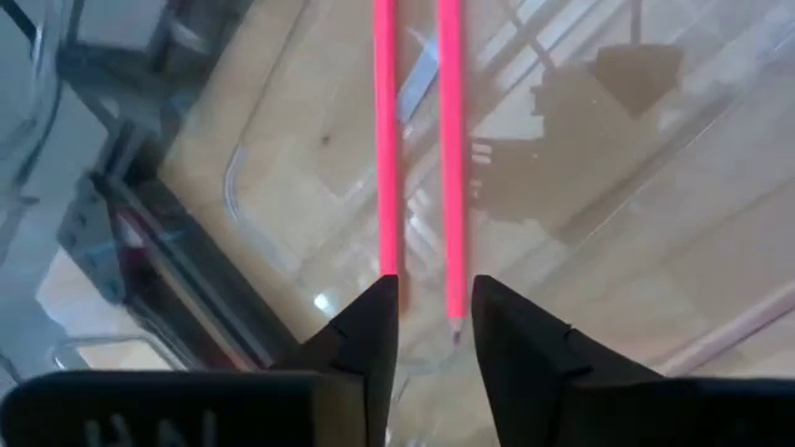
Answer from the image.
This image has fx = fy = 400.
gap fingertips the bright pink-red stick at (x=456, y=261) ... 6.9 centimeters.
